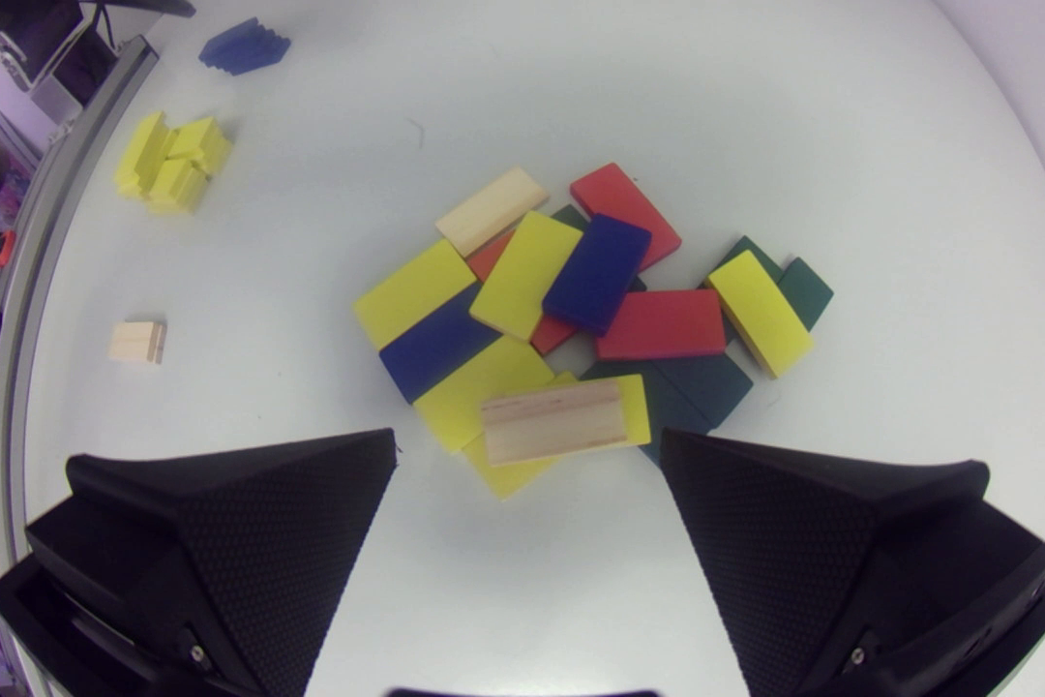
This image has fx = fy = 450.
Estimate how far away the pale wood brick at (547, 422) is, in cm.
12.9
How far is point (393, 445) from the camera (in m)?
0.113
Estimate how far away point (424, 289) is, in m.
0.149
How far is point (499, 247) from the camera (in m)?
0.152
